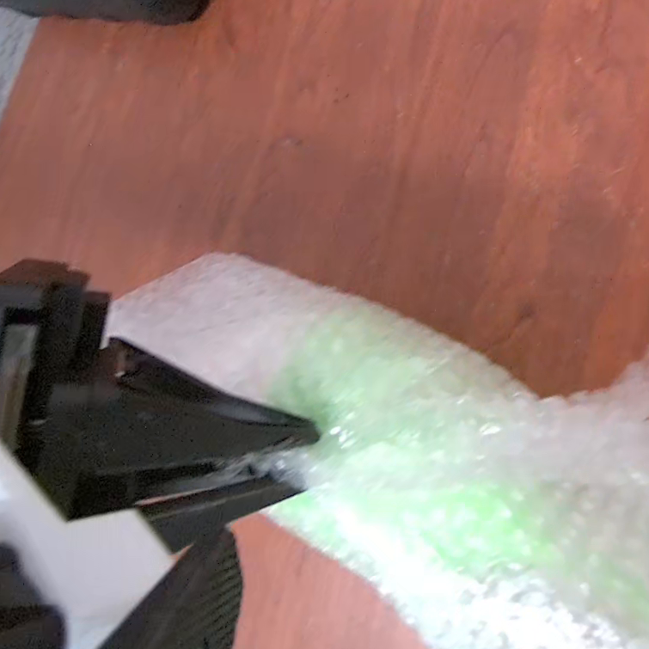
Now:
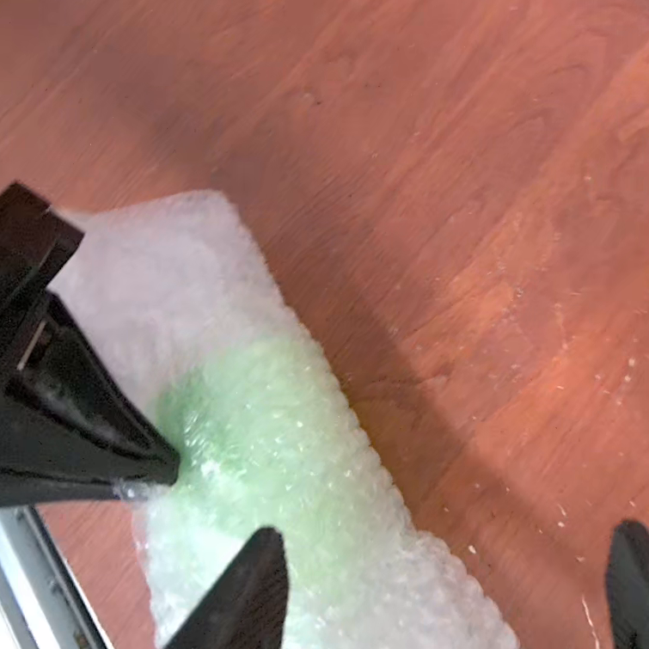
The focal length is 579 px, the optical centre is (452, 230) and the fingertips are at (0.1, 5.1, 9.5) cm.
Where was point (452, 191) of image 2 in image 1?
[456, 145]
